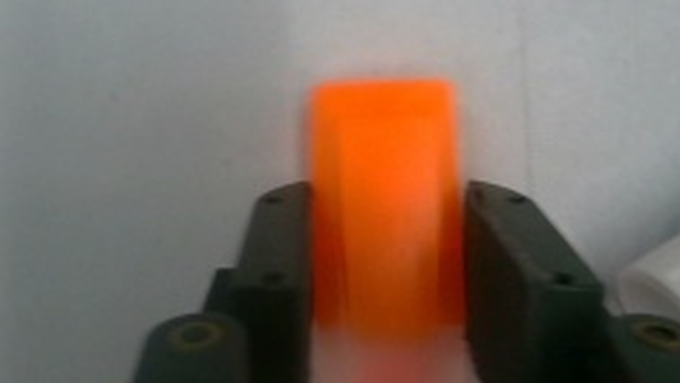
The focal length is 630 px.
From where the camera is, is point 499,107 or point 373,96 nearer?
point 373,96

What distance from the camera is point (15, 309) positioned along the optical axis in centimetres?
11.1

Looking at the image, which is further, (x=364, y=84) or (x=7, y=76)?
(x=7, y=76)

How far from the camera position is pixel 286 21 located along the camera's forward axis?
0.373 ft

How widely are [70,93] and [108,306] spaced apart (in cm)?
3.9

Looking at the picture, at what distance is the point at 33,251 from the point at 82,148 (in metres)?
0.02

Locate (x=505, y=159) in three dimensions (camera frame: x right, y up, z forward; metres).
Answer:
(0.030, 0.006, 0.113)

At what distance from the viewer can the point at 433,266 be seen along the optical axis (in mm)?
87

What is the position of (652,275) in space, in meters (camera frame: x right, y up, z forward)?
(0.046, -0.012, 0.092)

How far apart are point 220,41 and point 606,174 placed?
0.07 meters

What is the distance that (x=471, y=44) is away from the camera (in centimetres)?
11.4

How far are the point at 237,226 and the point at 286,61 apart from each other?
1.21 inches

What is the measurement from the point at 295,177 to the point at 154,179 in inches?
1.00

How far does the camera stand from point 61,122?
0.11 meters

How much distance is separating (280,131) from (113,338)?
47 mm

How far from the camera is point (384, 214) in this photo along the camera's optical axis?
87 millimetres

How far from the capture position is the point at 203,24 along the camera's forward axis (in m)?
0.11

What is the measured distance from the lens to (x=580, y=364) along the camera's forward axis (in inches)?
2.85

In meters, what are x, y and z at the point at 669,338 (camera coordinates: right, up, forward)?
(0.036, -0.016, 0.068)

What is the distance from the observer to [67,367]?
0.11 m

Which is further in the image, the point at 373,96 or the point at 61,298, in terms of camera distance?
the point at 61,298
